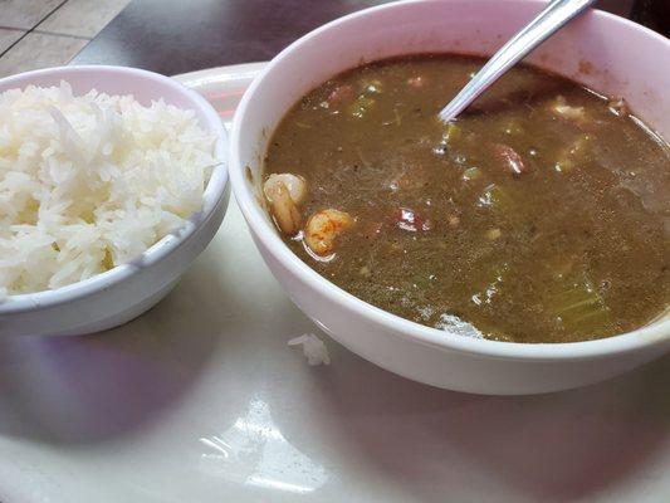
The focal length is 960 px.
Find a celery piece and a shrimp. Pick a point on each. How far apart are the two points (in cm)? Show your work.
Celery piece: at (580, 307), depth ~ 31.1 cm
Shrimp: at (285, 200), depth ~ 33.4 cm
Difference across the image ~ 10.2 cm
Depth difference = 33.4 - 31.1 = 2.3 cm
Total distance = sqrt(difference across the image**2 + depth difference**2) = sqrt(10.2**2 + 2.3**2) = 10.5 cm
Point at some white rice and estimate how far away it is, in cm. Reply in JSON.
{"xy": [312, 348], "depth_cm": 32.6}
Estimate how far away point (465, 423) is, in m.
0.31
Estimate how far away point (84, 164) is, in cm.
33.5
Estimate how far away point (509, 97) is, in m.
0.39
